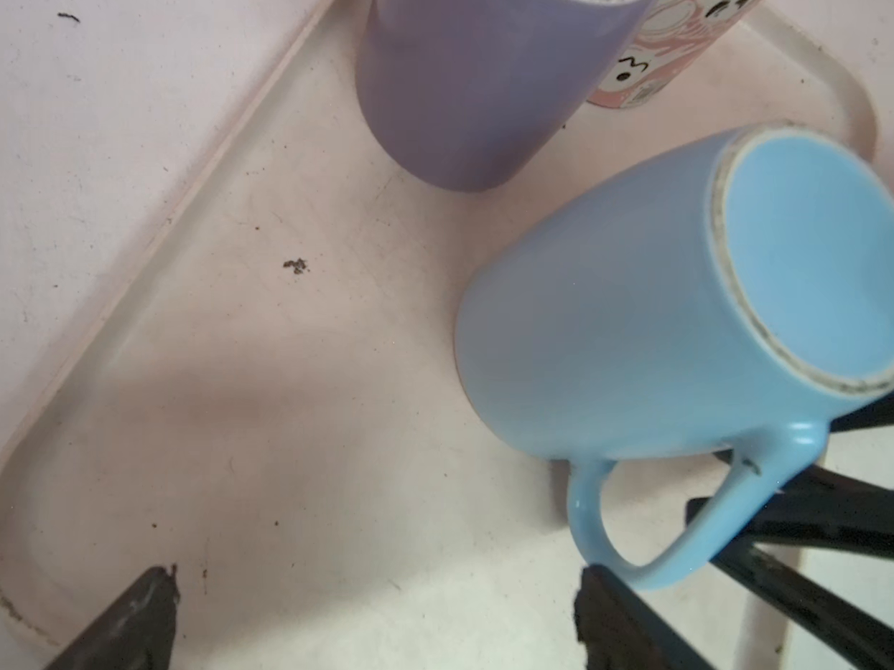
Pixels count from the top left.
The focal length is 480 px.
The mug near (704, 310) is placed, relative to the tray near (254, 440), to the right in this shot.
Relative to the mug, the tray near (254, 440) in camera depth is farther.
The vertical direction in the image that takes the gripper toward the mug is up.
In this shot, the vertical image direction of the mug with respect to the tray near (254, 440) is up.
